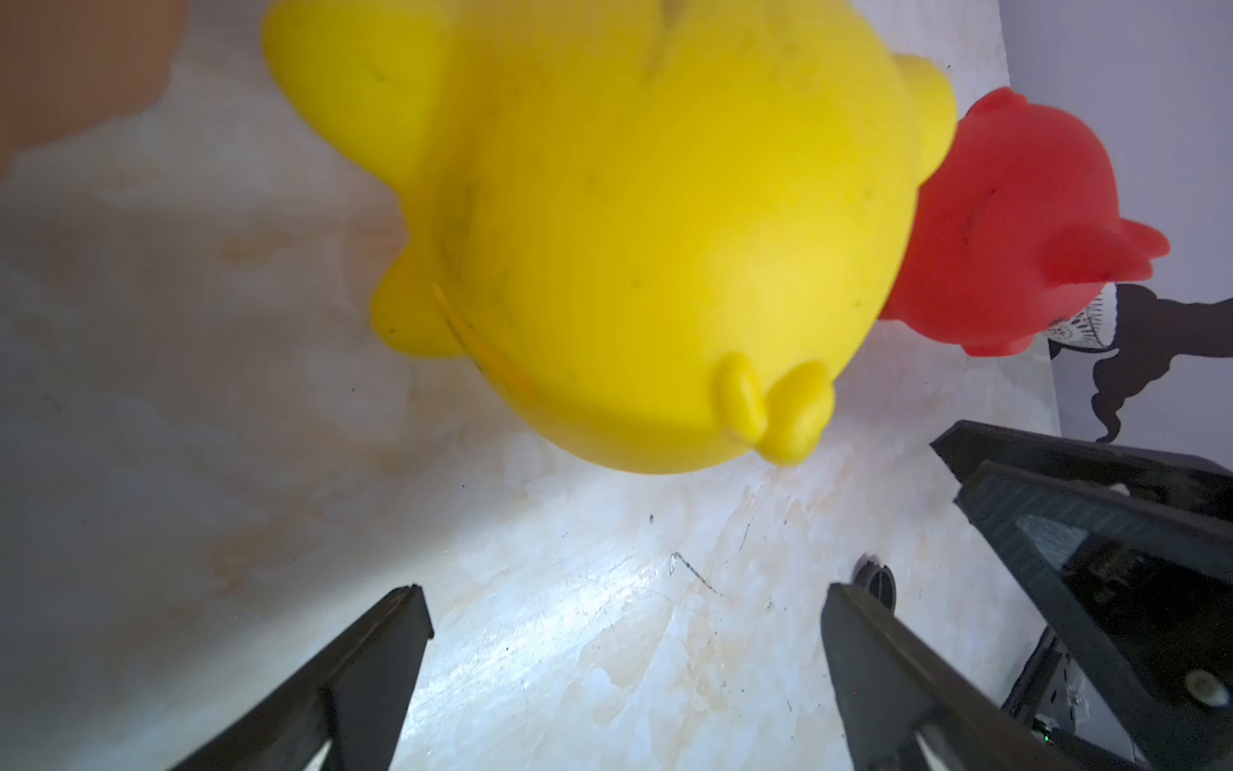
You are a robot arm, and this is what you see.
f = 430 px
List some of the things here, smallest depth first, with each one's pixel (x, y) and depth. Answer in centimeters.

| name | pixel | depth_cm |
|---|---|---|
| yellow rubber toy | [664, 232] | 6.0 |
| red rubber toy | [1020, 227] | 19.4 |

